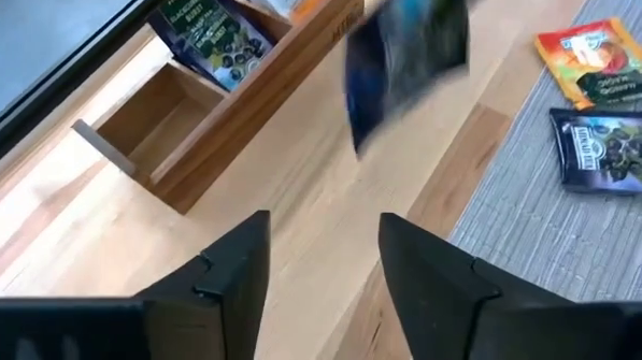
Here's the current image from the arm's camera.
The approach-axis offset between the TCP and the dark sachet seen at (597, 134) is 0.13 metres.
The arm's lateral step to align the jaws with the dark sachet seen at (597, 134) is 0.19 metres right.
